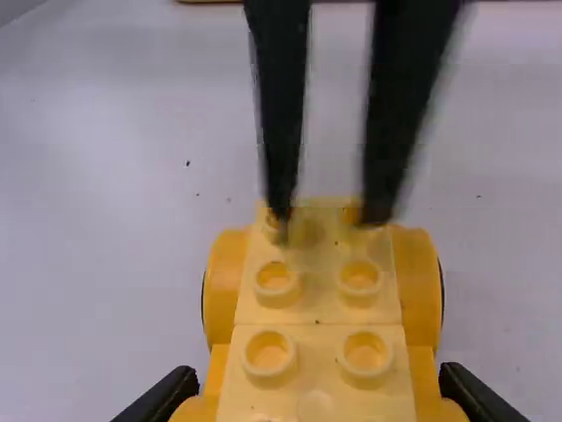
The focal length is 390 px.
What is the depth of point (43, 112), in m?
0.21
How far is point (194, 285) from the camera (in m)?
0.13
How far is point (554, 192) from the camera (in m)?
0.16
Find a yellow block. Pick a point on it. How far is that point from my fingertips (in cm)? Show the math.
Where the fingertips would meet: at (322, 387), depth ≈ 9.5 cm
Yellow block: at (317, 399), depth ≈ 6.5 cm
Ahead = object depth − fingertip depth = 6.5 − 9.5 = -3.0 cm
Right of the fingertips ≈ -0.1 cm
Down from the fingertips ≈ -0.9 cm
Distance = √(ahead² + right² + down²) = √((-3.0)² + (-0.1)² + (-0.9)²) = 3.1 cm
